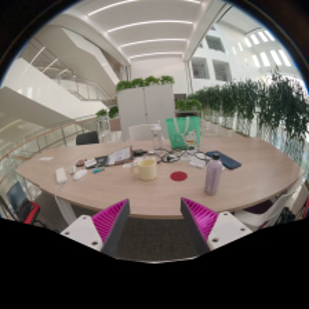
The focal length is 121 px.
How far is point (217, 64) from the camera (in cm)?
441.0
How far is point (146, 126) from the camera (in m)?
1.424
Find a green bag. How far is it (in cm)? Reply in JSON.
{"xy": [182, 131], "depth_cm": 93.3}
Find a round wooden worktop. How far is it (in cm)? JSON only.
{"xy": [242, 187], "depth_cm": 44.8}
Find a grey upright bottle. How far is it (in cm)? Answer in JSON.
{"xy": [213, 175], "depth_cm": 41.8}
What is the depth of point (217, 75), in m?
4.757
